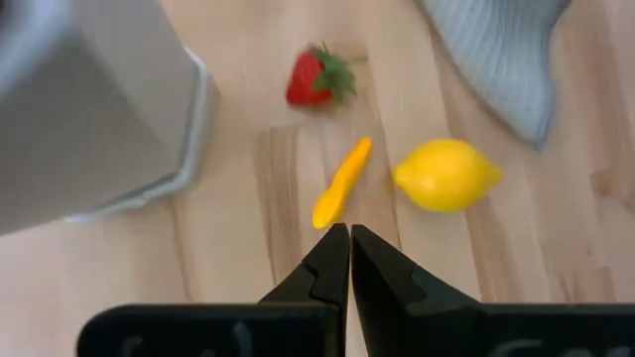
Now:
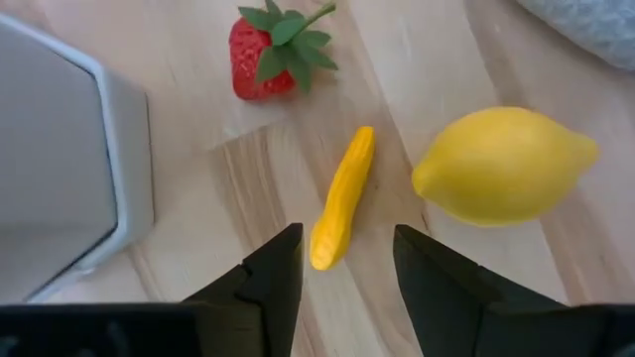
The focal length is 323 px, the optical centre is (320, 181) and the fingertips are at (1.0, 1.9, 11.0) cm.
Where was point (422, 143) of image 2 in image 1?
[400, 154]
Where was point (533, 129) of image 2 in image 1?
[470, 156]
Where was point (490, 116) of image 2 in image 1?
[447, 144]
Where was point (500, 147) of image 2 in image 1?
[450, 160]
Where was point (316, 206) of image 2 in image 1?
[321, 186]
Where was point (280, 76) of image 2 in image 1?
[324, 91]
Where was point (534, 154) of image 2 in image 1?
[468, 168]
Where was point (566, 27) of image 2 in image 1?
[493, 106]
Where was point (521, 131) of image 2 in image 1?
[464, 156]
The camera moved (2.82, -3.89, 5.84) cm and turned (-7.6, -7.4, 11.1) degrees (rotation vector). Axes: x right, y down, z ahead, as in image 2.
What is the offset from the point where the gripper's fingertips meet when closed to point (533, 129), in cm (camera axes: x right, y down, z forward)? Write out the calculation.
Match in image 1: (470, 156)
Lens distortion: small
With the camera's turn undone = (470, 156) rotated by (7.6, 7.4, -11.1) degrees = (516, 73)
Parallax in y = 73 − 129 = -56 px
Pixels from centre = 73 − 181 = -108 px
Depth = (focal length × move down − pixels from centre × move ahead) ÷ parallax = (323 × (-3.89) − (-108) × 5.84) ÷ (-56) = (-1256.47 − (-630.72)) ÷ (-56) = -625.75 ÷ (-56) = 11.2 cm
Right of the camera = (x − centre x) × depth ÷ focal length = (533 − 320) × 11.2 ÷ 323 = 7.4 cm
Down from the camera = (y − centre y) × depth ÷ focal length = (129 − 181) × 11.2 ÷ 323 = -1.8 cm
Offset = (right, down, depth) − fingertips = (7.4, -1.8, 11.2) − (1.0, 1.9, 11.0) = (6.4, -3.7, 0.2) cm
Between the fingers? no
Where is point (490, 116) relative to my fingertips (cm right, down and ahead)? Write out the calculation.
Match in image 1: (447, 144)
Lens distortion: small
With the camera's turn undone = (447, 144) rotated by (7.6, 7.4, -11.1) degrees = (488, 66)
Parallax in y = 66 − 116 = -50 px
Pixels from centre = 66 − 181 = -115 px
Depth = (focal length × move down − pixels from centre × move ahead) ÷ parallax = (323 × (-3.89) − (-115) × 5.84) ÷ (-50) = (-1256.47 − (-671.6)) ÷ (-50) = -584.87 ÷ (-50) = 11.7 cm
Right of the camera = (x − centre x) × depth ÷ focal length = (490 − 320) × 11.7 ÷ 323 = 6.2 cm
Down from the camera = (y − centre y) × depth ÷ focal length = (116 − 181) × 11.7 ÷ 323 = -2.4 cm
Offset = (right, down, depth) − fingertips = (6.2, -2.4, 11.7) − (1.0, 1.9, 11.0) = (5.2, -4.3, 0.7) cm
Between the fingers? no
